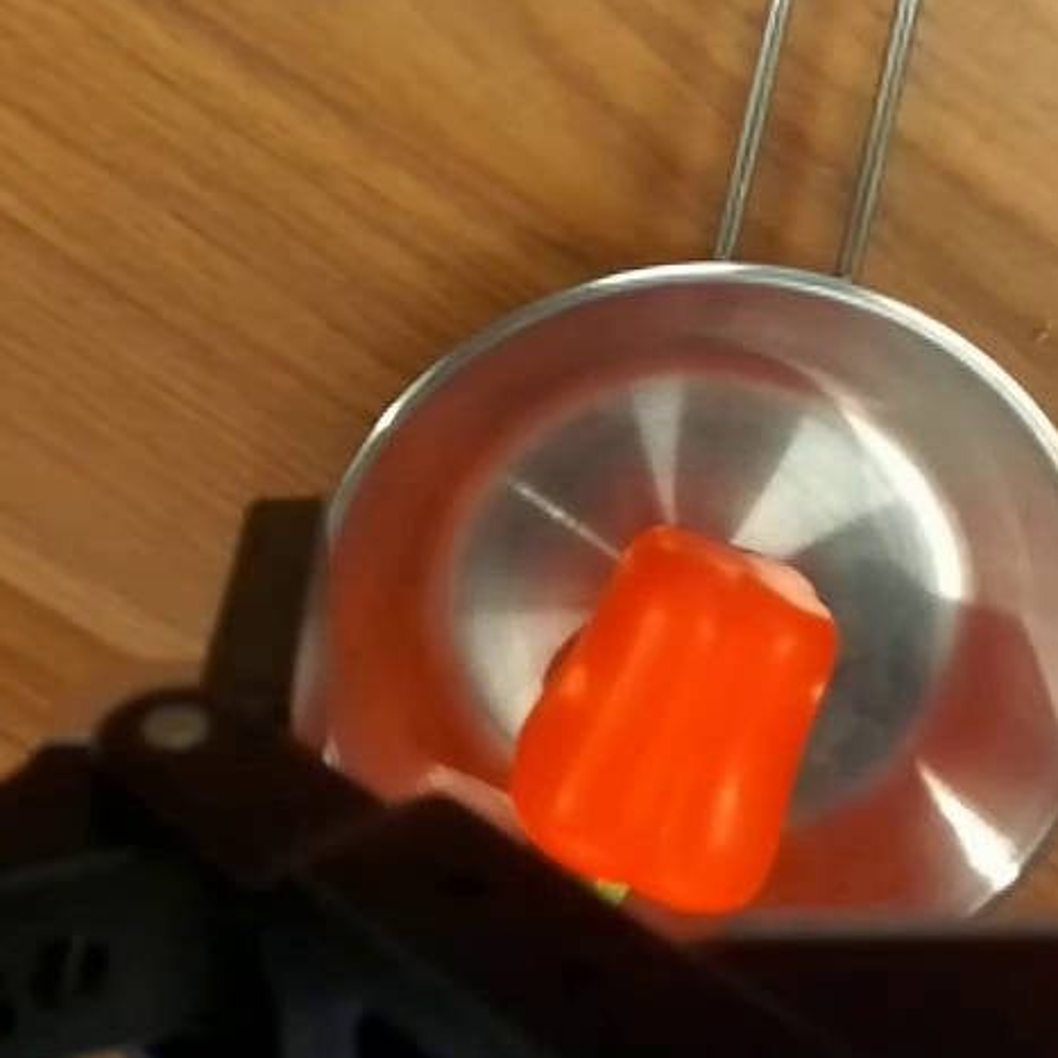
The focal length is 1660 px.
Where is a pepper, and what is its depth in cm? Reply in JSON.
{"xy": [678, 726], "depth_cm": 25.4}
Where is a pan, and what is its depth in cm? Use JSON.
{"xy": [986, 488], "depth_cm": 28.2}
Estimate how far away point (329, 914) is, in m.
0.09
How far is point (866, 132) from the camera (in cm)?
27.0
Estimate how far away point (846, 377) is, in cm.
28.2
